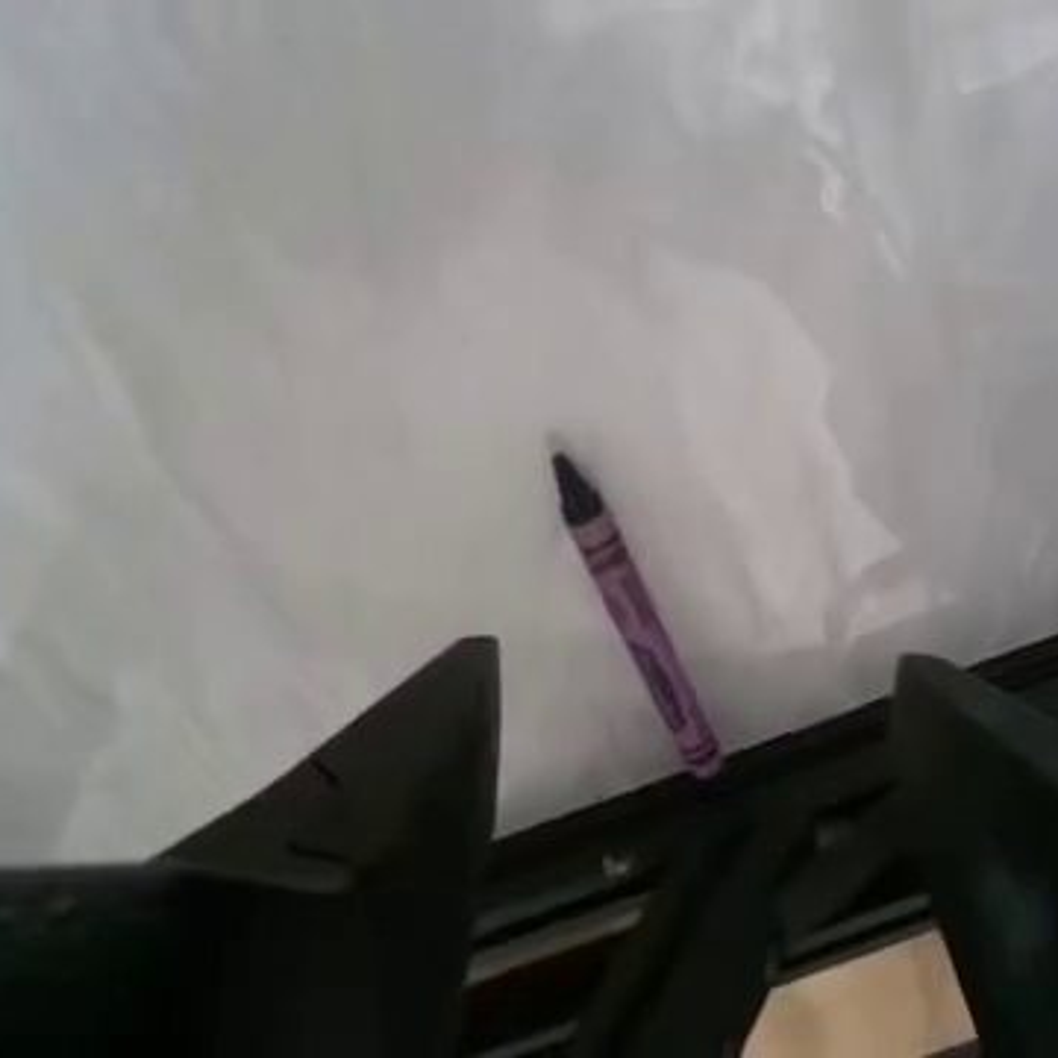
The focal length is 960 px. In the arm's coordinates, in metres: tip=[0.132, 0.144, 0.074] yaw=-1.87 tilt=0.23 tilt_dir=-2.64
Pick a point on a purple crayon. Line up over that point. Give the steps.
Purple crayon: at (586, 512)
Spot straight below the gripper: (610, 462)
Gap right in the image ≈ -0.004 m
Gap up in the image ≈ -0.008 m
Image right, in the arm's axes = (cos(yaw), sin(yaw)) = (cos(-1.87), sin(-1.87)) = (-0.295, -0.956)
Image up, in the arm's axes = (-sin(yaw), cos(yaw)) = (0.956, -0.295)
Move = gap right · image right + gap up · image up = -0.004 · (-0.295, -0.956) + (-0.008) · (0.956, -0.295) = (-0.006, 0.006) m
New position = tip + move = (0.132, 0.144) + (-0.006, 0.006) = (0.126, 0.150) m
Length of the move = √((-0.006)² + 0.006²) = 0.008 m
Lined up already (within 0.02 m)? 0.008 < 0.02, so yes
